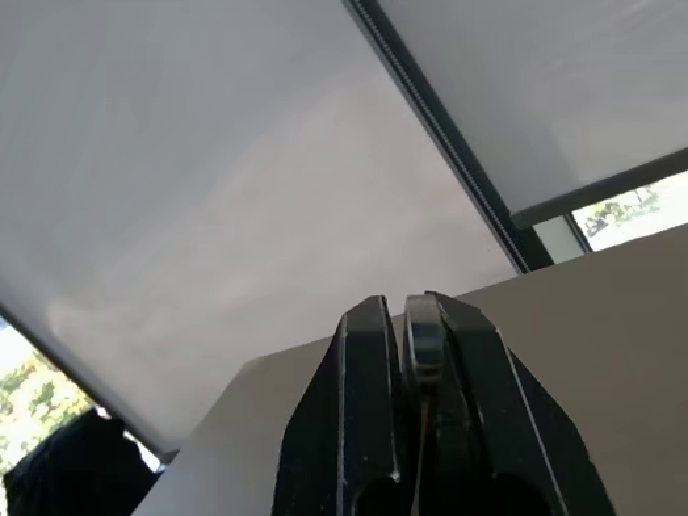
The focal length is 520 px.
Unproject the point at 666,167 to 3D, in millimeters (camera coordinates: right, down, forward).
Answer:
(418, -117, 656)

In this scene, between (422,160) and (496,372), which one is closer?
(496,372)

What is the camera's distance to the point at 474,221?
85.6 centimetres

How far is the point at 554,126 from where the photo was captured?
70.4cm

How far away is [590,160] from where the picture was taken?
70.6 cm

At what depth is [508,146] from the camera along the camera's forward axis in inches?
29.56

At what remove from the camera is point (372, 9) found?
2.377ft

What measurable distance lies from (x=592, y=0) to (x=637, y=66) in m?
0.095

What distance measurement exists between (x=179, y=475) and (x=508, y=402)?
33.59 inches

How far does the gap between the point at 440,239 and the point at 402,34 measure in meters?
0.339

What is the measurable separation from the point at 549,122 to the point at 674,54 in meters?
0.161

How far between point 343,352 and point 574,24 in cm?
68.2

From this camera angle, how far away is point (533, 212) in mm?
780

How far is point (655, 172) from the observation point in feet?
2.184

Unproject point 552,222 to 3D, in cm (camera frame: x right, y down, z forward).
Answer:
(33.6, -5.7, 82.5)

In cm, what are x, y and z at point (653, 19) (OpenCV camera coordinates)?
(35.1, -27.1, 57.9)

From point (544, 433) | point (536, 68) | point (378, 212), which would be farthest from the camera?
point (378, 212)

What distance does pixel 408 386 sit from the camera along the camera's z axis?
0.072 meters

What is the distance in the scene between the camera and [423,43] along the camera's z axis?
725 millimetres

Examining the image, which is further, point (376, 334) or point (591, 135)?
point (591, 135)

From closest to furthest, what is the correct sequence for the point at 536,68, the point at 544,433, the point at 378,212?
1. the point at 544,433
2. the point at 536,68
3. the point at 378,212

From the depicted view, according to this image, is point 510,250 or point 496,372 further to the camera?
point 510,250

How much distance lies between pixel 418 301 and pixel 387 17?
0.730 meters
